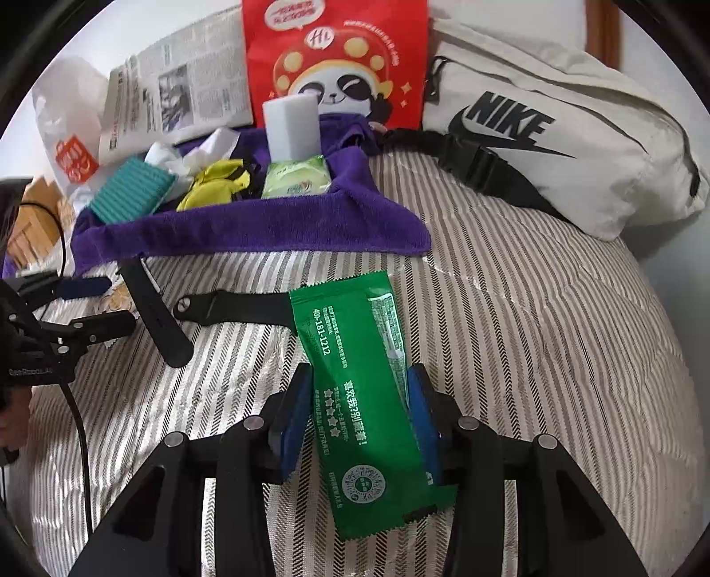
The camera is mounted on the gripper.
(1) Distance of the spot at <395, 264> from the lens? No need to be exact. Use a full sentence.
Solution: The distance from the camera to the spot at <395, 264> is 0.17m.
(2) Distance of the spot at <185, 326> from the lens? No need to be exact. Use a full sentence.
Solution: The distance from the camera to the spot at <185, 326> is 0.14m.
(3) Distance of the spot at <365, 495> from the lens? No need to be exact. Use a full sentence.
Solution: The distance from the camera to the spot at <365, 495> is 0.09m.
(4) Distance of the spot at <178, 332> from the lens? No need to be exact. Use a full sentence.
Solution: The distance from the camera to the spot at <178, 332> is 0.14m.
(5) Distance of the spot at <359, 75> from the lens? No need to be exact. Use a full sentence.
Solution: The distance from the camera to the spot at <359, 75> is 0.24m.
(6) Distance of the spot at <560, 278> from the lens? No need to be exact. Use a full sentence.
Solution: The distance from the camera to the spot at <560, 278> is 0.17m.
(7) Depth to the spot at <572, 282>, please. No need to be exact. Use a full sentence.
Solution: The distance from the camera to the spot at <572, 282> is 0.16m.
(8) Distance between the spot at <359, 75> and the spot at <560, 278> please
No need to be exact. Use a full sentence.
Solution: The Euclidean distance from the spot at <359, 75> to the spot at <560, 278> measures 0.31m.
